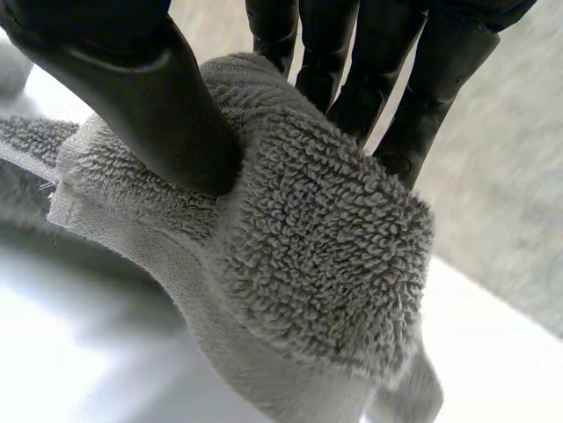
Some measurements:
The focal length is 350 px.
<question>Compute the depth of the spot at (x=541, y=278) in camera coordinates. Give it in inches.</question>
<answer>23.1 in, roughly.</answer>
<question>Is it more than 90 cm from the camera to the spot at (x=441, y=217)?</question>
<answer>No</answer>
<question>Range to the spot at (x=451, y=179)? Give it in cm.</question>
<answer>63.0 cm.</answer>
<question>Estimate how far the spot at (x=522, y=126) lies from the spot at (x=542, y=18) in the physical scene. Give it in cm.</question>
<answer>Straight line: 16.6 cm.</answer>
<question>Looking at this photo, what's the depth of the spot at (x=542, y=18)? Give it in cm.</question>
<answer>Somewhere near 54.2 cm.</answer>
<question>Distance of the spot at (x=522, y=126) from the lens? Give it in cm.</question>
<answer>Maybe 57.1 cm.</answer>
